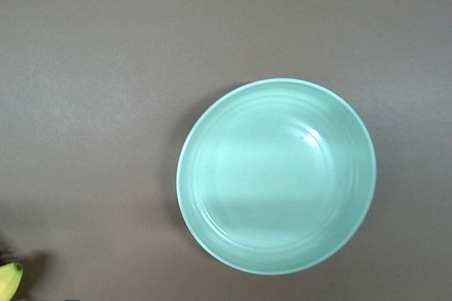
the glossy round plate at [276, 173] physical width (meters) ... 0.20
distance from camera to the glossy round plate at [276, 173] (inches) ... 14
